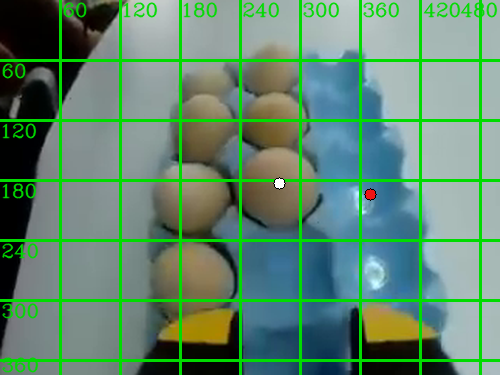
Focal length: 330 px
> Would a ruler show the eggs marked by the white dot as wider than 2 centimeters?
Yes.
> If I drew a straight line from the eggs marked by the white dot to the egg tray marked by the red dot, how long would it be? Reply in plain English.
Straight-line distance, the eggs marked by the white dot to the egg tray marked by the red dot: 5.7 centimeters.
